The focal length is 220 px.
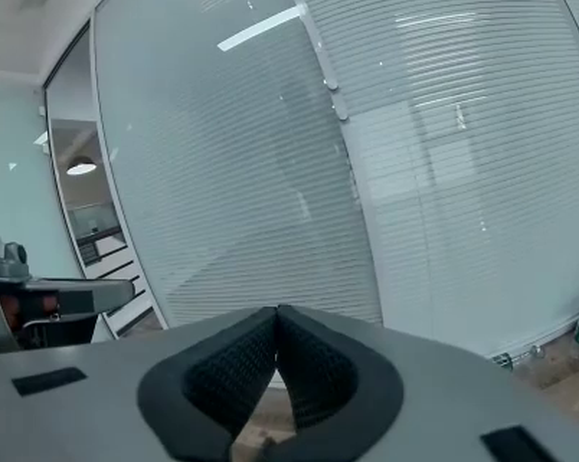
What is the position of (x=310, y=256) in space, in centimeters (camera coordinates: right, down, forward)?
(6.9, 8.7, 72.5)

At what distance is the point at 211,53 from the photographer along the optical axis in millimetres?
583

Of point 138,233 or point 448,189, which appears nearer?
point 448,189

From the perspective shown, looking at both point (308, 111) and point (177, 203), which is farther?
point (177, 203)

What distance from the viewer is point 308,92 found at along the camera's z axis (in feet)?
1.85

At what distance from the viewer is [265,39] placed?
0.53 m

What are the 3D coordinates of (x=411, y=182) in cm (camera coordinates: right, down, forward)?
(35.3, -13.3, 57.3)

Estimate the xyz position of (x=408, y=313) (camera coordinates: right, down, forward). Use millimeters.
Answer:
(410, 293, 699)

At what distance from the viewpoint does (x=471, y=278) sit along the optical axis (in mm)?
608

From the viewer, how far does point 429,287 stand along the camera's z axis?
653 mm

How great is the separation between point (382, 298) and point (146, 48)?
4.493ft

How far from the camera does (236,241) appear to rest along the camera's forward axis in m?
0.78

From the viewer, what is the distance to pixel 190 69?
61.7 centimetres

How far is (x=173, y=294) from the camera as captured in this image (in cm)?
95.7

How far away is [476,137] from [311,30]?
0.58 meters

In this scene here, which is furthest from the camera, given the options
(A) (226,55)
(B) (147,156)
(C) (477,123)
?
(B) (147,156)

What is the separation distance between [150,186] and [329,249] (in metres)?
0.76

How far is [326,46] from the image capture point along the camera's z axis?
0.50 meters

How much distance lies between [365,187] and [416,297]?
41.2 cm

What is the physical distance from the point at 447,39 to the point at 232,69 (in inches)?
27.02

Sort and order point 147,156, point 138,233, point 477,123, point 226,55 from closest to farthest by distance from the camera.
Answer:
point 477,123
point 226,55
point 147,156
point 138,233

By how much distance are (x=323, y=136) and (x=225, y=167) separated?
34.4 centimetres

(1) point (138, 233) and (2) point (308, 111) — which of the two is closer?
(2) point (308, 111)
